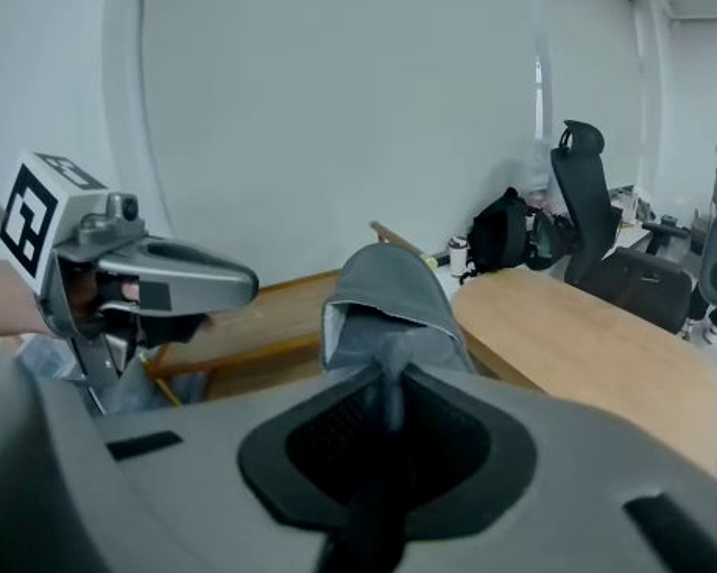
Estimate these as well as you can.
Q: Estimate the camera's range to pixel (x=476, y=309).
A. 31 in B. 16 in C. 59 in
A: A
Q: Could you figure out which of pixel (x=424, y=84) and pixel (x=460, y=221) is farther away?
A. pixel (x=424, y=84) B. pixel (x=460, y=221)
A: B
Q: Compared with pixel (x=494, y=119), is pixel (x=226, y=319) farther from the camera?
A. No B. Yes
A: A
Q: Determine whether pixel (x=501, y=145) is positioned at a distance of less than 80 in from the camera.
A. Yes B. No
A: A
Q: camera to pixel (x=491, y=296) distance pls
A. 32 in B. 3 in C. 7 in D. 15 in
A: A
